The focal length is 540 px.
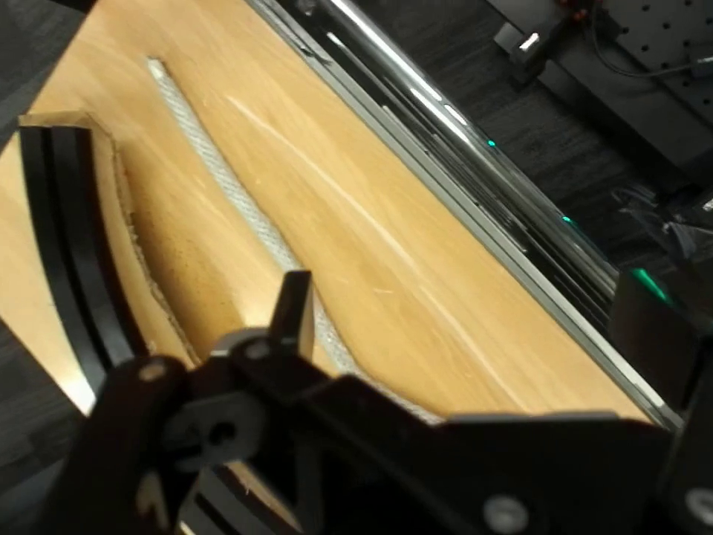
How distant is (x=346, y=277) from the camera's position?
0.508 metres

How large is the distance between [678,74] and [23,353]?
212.4 centimetres

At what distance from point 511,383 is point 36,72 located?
1859mm

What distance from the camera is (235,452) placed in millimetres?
108

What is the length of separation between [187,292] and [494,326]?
1.022 ft

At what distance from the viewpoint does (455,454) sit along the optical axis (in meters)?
0.076

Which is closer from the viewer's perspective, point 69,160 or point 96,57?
point 69,160

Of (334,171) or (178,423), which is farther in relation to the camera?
(334,171)

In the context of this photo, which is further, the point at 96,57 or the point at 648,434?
the point at 96,57

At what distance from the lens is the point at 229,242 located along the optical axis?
21.47 inches

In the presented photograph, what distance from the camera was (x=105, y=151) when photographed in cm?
52.6

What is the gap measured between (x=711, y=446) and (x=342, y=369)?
1.492 ft

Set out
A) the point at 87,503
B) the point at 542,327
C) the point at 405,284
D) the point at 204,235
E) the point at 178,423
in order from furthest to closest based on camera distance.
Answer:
1. the point at 204,235
2. the point at 405,284
3. the point at 542,327
4. the point at 178,423
5. the point at 87,503

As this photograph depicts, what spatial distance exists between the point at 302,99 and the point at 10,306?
17.32 inches

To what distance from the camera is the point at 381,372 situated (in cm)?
50.9

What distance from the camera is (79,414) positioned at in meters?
1.913

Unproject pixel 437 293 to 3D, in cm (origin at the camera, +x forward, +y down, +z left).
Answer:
(48.0, 2.3, -7.2)

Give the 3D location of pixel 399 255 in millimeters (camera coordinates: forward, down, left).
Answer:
(488, -10, -39)

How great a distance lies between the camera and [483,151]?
45.7 centimetres

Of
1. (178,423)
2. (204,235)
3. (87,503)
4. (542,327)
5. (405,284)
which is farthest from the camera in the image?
(204,235)

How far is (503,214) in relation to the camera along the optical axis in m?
0.455

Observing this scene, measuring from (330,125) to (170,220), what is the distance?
0.648 ft

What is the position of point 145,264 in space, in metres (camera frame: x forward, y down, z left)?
(0.533, -0.002, 0.201)
